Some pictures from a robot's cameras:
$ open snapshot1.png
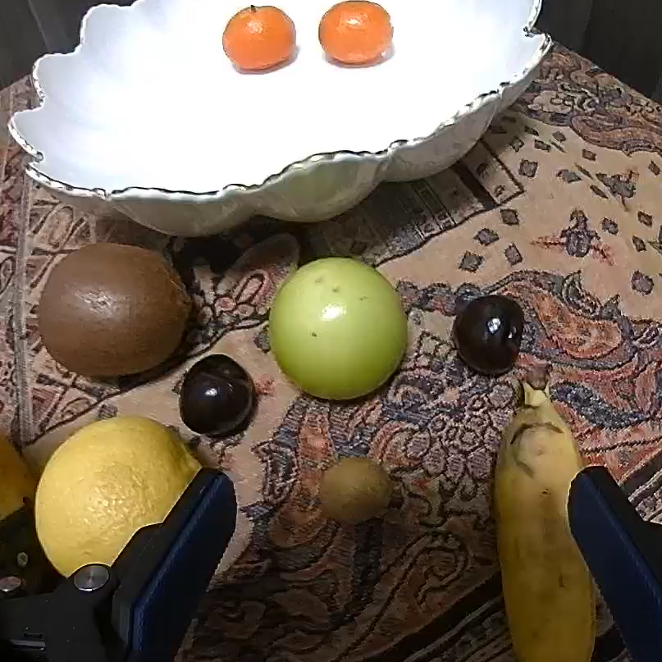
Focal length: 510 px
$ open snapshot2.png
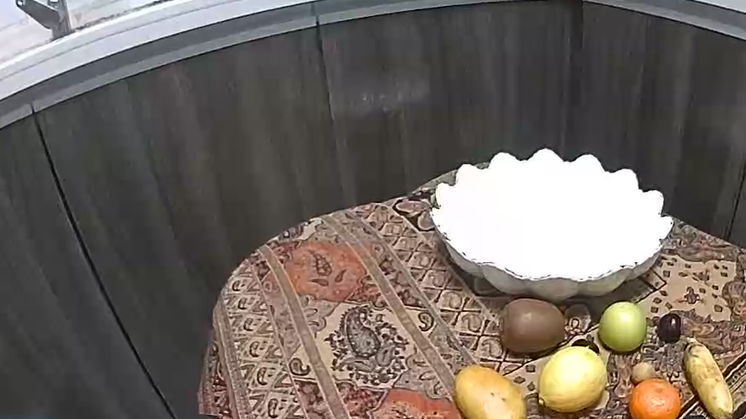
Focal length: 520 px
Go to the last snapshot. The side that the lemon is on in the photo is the right.
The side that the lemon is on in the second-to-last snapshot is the left.
